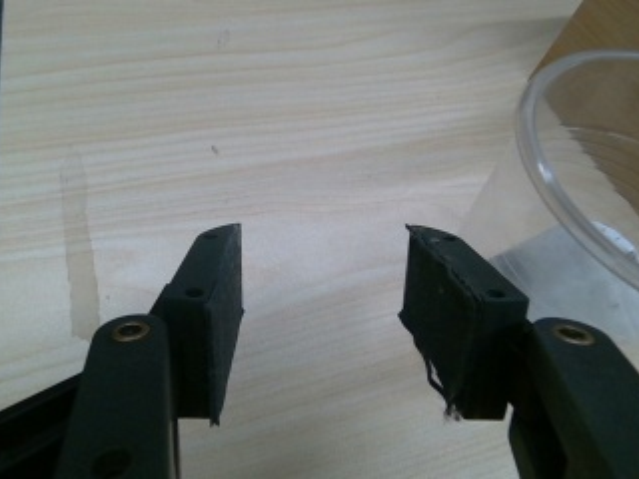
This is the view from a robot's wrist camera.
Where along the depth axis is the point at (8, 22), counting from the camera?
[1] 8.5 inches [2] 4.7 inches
[1]
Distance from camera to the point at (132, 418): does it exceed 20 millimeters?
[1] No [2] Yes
[2]
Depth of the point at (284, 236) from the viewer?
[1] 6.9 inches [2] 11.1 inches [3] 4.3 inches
[1]
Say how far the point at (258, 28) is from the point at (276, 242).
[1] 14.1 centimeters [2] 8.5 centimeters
[1]
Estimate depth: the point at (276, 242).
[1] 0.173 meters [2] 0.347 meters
[1]
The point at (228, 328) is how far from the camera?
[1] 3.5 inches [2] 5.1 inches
[1]
